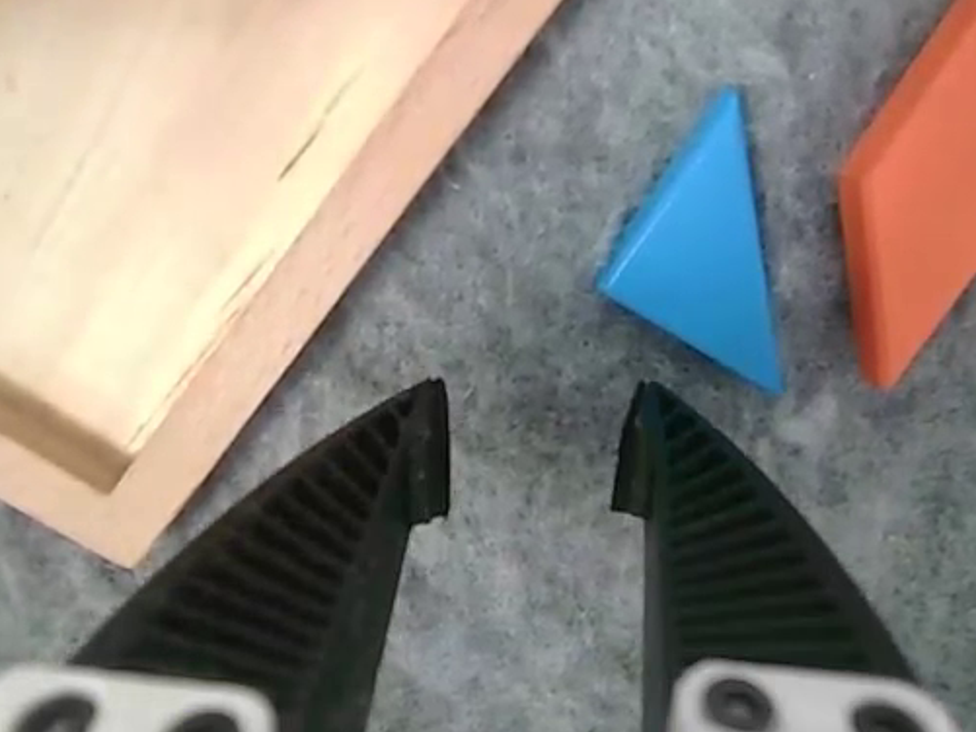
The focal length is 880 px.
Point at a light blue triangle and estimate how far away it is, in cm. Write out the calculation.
Pixel: (706, 248)
Endpoints: (607, 259), (763, 237)
Span in pixels = sqrt((763 - 607)^2 + (259 - 237)^2) = 158 px
Actual span ≈ 2.3 cm
Distance from the camera = focal length * actual span / span in pixels = 880 * 2.3 / 158 = 12.8 cm
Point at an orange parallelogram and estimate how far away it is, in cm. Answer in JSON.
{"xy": [965, 137], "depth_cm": 12.5}
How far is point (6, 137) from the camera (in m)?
0.124
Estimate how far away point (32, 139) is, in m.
0.124
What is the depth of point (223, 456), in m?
0.140
